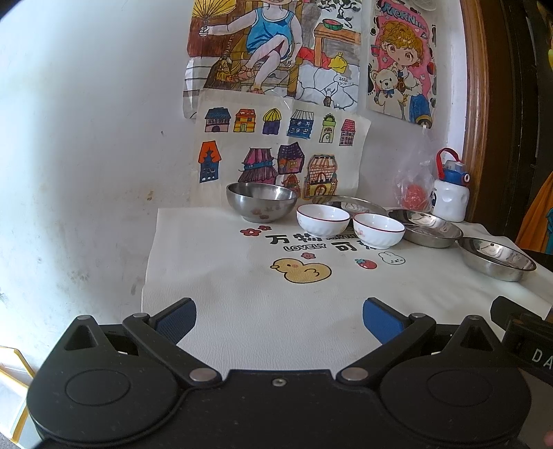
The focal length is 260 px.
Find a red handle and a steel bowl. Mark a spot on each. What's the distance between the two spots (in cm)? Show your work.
Red handle: pixel (440, 164), depth: about 56.2 cm
Steel bowl: pixel (261, 201), depth: about 41.3 cm
Difference across the image: about 46.9 cm
Depth difference = 56.2 - 41.3 = 14.9 cm
Straight-line distance = sqrt(difference across the image^2 + depth difference^2) = sqrt(46.9^2 + 14.9^2) = 49.2 cm
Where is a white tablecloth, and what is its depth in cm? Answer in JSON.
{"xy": [242, 311], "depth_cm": 23.3}
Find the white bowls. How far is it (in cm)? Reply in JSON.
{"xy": [378, 233], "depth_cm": 36.3}
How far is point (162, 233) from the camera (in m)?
0.374
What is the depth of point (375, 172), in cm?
59.7
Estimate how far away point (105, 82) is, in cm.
33.7
